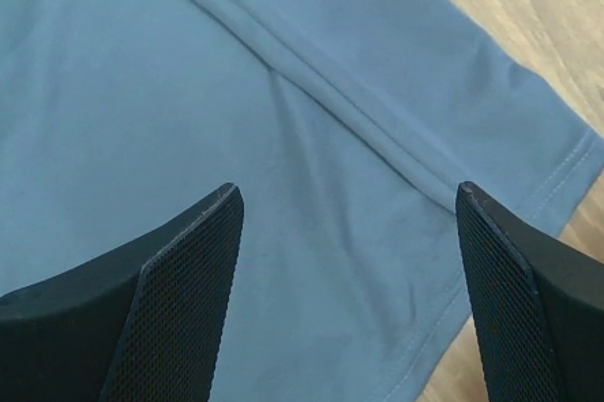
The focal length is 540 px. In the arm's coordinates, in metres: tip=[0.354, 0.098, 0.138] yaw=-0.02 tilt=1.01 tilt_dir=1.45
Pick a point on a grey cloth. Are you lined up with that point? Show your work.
Grey cloth: pixel (165, 21)
Going straight down, the gripper lands at: (315, 195)
Error right in the picture ≈ -0.076 m
Error up in the picture ≈ 0.087 m
Picture right, in the arm's axes = (cos(yaw), sin(yaw)) = (cos(-0.02), sin(-0.02)) = (1.000, -0.020)
Picture up, in the arm's axes = (-sin(yaw), cos(yaw)) = (0.020, 1.000)
Move = error right × picture right + error up × picture up = -0.076 × (1.000, -0.020) + 0.087 × (0.020, 1.000) = (-0.074, 0.089) m
Target = tip + move = (0.354, 0.098) + (-0.074, 0.089) = (0.280, 0.187) m
Distance to move = √((-0.074)² + 0.089²) = 0.116 m
Lined up (within 0.02 m)? 0.116 ≥ 0.02, so no
